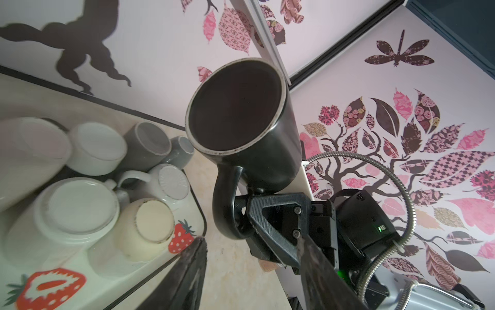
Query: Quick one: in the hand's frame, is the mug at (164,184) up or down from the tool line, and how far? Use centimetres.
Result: Down: 12 cm.
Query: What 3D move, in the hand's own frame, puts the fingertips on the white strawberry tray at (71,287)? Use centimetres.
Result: Left: 24 cm, down: 17 cm, forward: 7 cm.
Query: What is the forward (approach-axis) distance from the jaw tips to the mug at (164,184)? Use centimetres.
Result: 21 cm.
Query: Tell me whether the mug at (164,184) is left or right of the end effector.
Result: Left.
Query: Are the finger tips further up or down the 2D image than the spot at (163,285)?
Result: Up.
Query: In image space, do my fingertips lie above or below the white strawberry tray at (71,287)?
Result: Above.
